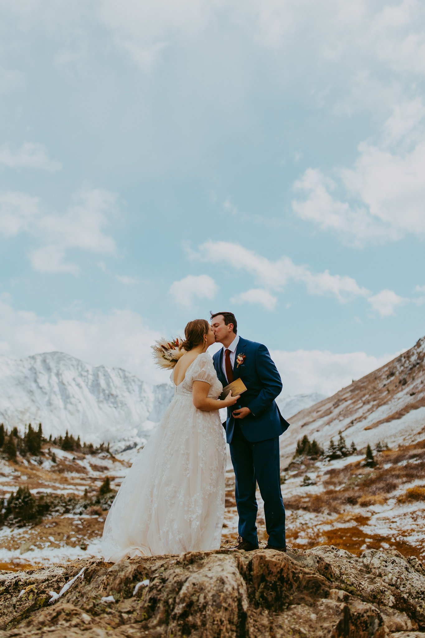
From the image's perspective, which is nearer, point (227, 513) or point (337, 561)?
point (337, 561)

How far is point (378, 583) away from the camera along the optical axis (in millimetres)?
4957

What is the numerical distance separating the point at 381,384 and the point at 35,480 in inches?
2497

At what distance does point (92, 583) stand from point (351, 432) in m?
60.2

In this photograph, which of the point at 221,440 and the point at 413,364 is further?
the point at 413,364

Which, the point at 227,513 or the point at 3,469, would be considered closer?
the point at 227,513

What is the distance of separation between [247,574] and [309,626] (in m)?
0.72

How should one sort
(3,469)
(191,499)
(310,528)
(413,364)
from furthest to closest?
1. (413,364)
2. (3,469)
3. (310,528)
4. (191,499)

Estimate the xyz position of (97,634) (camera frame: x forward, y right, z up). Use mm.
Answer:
(2701, -803, -2210)

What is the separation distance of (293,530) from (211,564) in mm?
18916

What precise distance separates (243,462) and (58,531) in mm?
21295

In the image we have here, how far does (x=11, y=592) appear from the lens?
4.36m

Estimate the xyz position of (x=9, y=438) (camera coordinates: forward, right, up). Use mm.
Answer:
(60719, -31994, -18819)

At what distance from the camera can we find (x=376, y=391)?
244 ft

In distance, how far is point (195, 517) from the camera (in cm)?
536

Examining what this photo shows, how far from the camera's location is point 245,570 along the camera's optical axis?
379 cm

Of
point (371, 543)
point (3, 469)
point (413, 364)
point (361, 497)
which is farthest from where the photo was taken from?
point (413, 364)

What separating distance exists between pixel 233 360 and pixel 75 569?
3505 millimetres

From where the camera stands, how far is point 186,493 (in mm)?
5555

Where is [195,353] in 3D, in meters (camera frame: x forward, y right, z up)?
(6.18, -0.26, -0.56)

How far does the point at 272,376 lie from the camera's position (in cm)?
584

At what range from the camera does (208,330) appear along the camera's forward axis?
6.21 m

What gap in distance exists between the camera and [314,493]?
30.7 meters
